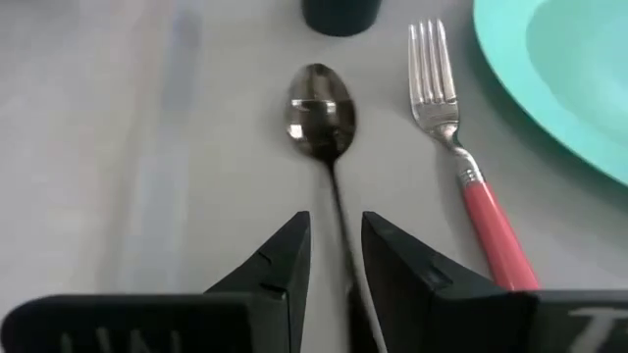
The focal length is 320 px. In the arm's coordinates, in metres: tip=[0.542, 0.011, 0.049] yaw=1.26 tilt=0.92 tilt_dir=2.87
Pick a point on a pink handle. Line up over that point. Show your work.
Pink handle: at (513, 274)
Going straight down, the gripper lands at: (339, 271)
Gap right in the image ~ 0.076 m
Gap up in the image ~ -0.005 m
Image right, in the arm's axes = (cos(yaw), sin(yaw)) = (cos(1.26), sin(1.26)) = (0.306, 0.952)
Image up, in the arm's axes = (-sin(yaw), cos(yaw)) = (-0.952, 0.306)
Move = gap right * image right + gap up * image up = 0.076 * (0.306, 0.952) + (-0.005) * (-0.952, 0.306) = (0.028, 0.071) m
New position = tip + move = (0.542, 0.011) + (0.028, 0.071) = (0.570, 0.082) m
Distance to move = sqrt(0.028**2 + 0.071**2) = 0.076 m
Lined up before the move (within 0.02 m)? 0.076 >= 0.02, so no
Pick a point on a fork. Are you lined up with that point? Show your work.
Fork: at (433, 91)
Going straight down, the gripper lands at: (339, 271)
Gap right in the image ~ 0.061 m
Gap up in the image ~ 0.102 m
Image right, in the arm's axes = (cos(yaw), sin(yaw)) = (cos(1.26), sin(1.26)) = (0.306, 0.952)
Image up, in the arm's axes = (-sin(yaw), cos(yaw)) = (-0.952, 0.306)
Move = gap right * image right + gap up * image up = 0.061 * (0.306, 0.952) + 0.102 * (-0.952, 0.306) = (-0.078, 0.089) m
New position = tip + move = (0.542, 0.011) + (-0.078, 0.089) = (0.464, 0.100) m
Distance to move = sqrt((-0.078)**2 + 0.089**2) = 0.118 m
Lined up (within 0.02 m)? 0.118 >= 0.02, so no
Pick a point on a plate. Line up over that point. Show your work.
Plate: at (552, 40)
Going straight down, the gripper lands at: (339, 271)
Gap right in the image ~ 0.155 m
Gap up in the image ~ 0.155 m
Image right, in the arm's axes = (cos(yaw), sin(yaw)) = (cos(1.26), sin(1.26)) = (0.306, 0.952)
Image up, in the arm's axes = (-sin(yaw), cos(yaw)) = (-0.952, 0.306)
Move = gap right * image right + gap up * image up = 0.155 * (0.306, 0.952) + 0.155 * (-0.952, 0.306) = (-0.100, 0.195) m
New position = tip + move = (0.542, 0.011) + (-0.100, 0.195) = (0.442, 0.206) m
Distance to move = sqrt((-0.100)**2 + 0.195**2) = 0.219 m
Lined up before the move (within 0.02 m)? 0.219 >= 0.02, so no
